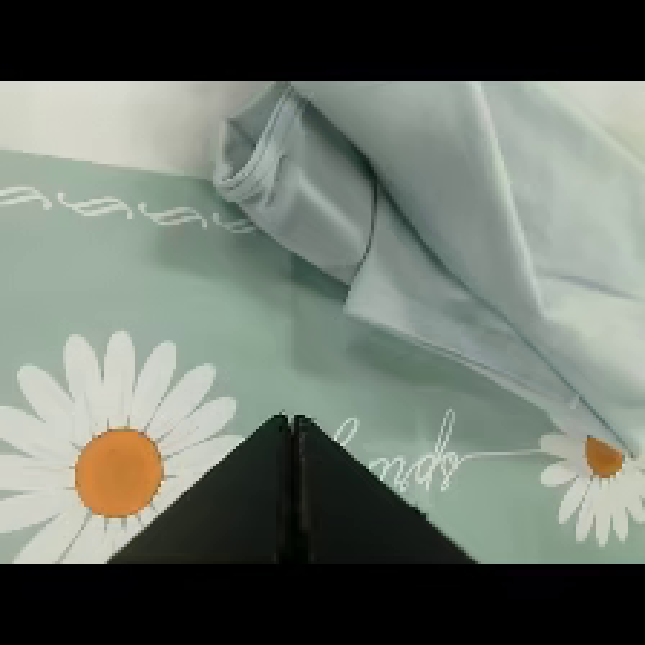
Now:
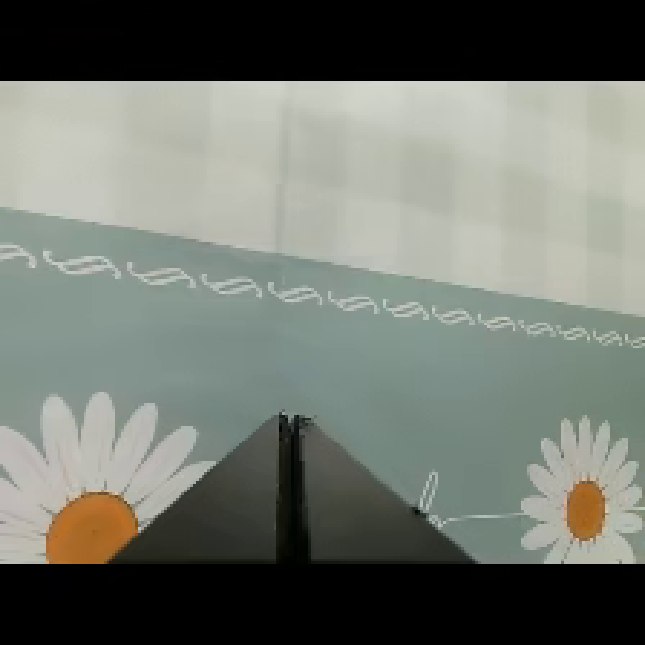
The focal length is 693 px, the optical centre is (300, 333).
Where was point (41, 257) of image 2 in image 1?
[56, 199]
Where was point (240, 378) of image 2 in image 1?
[255, 317]
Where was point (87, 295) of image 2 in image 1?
[102, 235]
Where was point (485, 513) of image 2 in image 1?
[503, 450]
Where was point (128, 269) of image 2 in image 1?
[139, 209]
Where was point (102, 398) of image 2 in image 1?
[122, 337]
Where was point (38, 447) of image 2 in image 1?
[62, 384]
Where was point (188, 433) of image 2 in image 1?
[208, 370]
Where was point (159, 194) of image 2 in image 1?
[168, 136]
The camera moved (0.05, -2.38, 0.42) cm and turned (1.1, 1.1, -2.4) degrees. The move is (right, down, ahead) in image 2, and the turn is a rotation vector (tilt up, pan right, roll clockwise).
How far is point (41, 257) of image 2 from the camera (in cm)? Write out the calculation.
In image 1: (56, 199)
Lens distortion: small
Corrected for the turn = (56, 199) rotated by (-1.1, -1.1, 2.4) degrees = (47, 201)
Parallax in y = 201 - 257 = -56 px
Pixels from centre = 201 - 333 = -132 px
Depth = (focal length × move down - pixels from centre × move ahead) / parallax = (693 × (-2.38) - (-132) × 0.42) / (-56) = (-1649.34 - (-55.44)) / (-56) = -1593.9 / (-56) = 28.5 cm
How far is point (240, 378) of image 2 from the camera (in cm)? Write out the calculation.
In image 1: (255, 317)
Lens distortion: small
Corrected for the turn = (255, 317) rotated by (-1.1, -1.1, 2.4) degrees = (242, 328)
Parallax in y = 328 - 378 = -50 px
Pixels from centre = 328 - 333 = -5 px
Depth = (focal length × move down - pixels from centre × move ahead) / parallax = (693 × (-2.38) - (-5) × 0.42) / (-50) = (-1649.34 - (-2.1)) / (-50) = -1647.24 / (-50) = 32.9 cm
